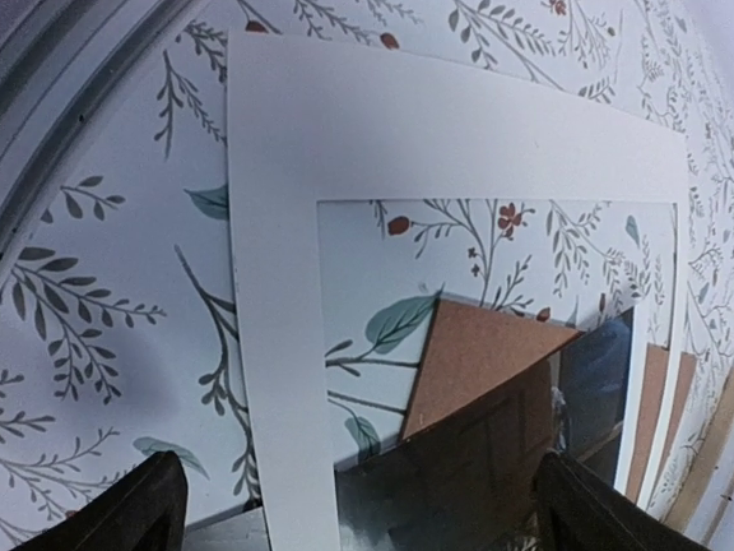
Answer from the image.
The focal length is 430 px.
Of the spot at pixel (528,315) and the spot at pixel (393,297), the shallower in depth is the spot at pixel (393,297).
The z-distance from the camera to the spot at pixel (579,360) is 0.19m.
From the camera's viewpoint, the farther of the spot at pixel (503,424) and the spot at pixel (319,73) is the spot at pixel (503,424).
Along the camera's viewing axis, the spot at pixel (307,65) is 0.12m out.
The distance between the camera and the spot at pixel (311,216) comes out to 0.12m.
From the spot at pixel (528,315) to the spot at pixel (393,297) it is 0.07m.
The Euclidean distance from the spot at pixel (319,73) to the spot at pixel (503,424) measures 0.15m.
